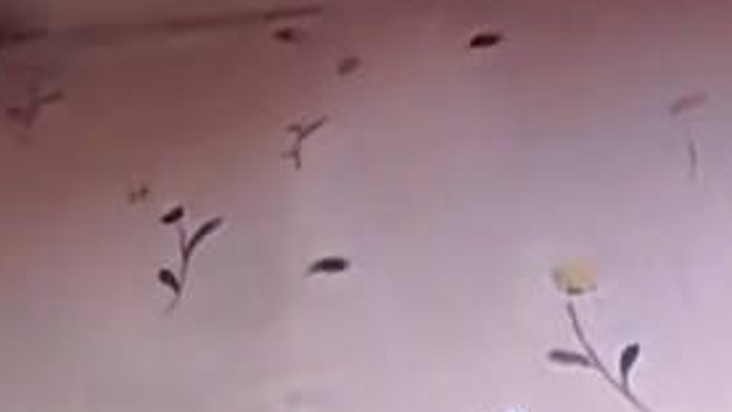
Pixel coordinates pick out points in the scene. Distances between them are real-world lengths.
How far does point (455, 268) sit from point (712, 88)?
0.776 feet

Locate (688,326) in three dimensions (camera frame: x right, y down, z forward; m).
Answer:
(0.145, 0.055, 0.766)

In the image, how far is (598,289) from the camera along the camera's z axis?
31.14 inches

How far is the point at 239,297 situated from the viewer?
0.79m

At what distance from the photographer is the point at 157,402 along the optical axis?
74.7cm

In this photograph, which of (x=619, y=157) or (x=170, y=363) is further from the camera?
(x=619, y=157)

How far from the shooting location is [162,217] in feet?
2.79

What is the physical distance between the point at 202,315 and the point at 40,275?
0.302ft

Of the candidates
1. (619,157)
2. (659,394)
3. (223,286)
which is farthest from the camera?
(619,157)

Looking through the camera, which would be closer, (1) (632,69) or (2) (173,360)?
(2) (173,360)

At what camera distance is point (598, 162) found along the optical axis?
0.89m

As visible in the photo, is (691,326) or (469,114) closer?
(691,326)

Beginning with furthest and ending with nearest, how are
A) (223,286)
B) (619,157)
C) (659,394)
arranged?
(619,157), (223,286), (659,394)

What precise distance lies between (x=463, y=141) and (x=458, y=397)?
21.5cm

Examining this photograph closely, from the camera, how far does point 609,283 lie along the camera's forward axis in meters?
0.80

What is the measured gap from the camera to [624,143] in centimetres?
89.8

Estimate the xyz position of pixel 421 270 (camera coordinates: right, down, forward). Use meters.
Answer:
(0.026, 0.031, 0.790)

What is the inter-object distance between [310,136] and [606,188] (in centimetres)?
15.8

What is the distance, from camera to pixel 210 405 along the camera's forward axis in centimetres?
73.7

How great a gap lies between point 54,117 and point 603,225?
13.13 inches

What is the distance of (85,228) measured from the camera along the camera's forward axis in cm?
85.1

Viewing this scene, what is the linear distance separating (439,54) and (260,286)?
24.2cm

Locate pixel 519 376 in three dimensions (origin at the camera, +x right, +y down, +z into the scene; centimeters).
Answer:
(6.7, 7.6, 73.8)
